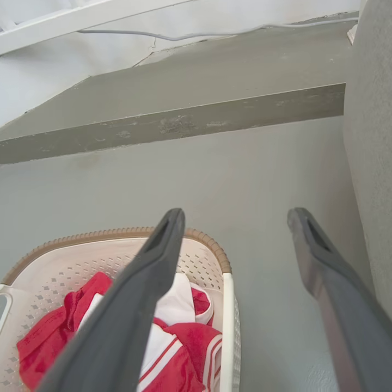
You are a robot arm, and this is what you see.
**i need the depth for the basket seen at (59, 261)
Give it in cm.**
36.7 cm

**What is the depth value of the surface at (197, 332), in cm?**
32.3 cm

**Tell me how far into the scene the surface at (388, 178) sits, measured from the camera. Give it in cm.**
18.0 cm

